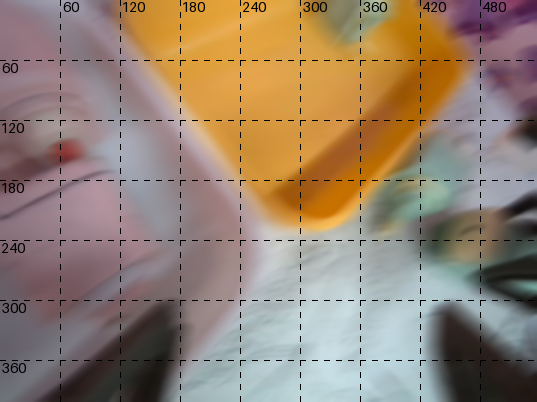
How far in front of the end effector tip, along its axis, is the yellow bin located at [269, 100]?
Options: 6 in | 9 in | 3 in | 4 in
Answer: 9 in
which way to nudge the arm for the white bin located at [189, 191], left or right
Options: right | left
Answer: left
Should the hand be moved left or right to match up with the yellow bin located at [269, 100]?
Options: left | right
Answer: left
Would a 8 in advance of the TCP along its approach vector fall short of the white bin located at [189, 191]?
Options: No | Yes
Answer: No
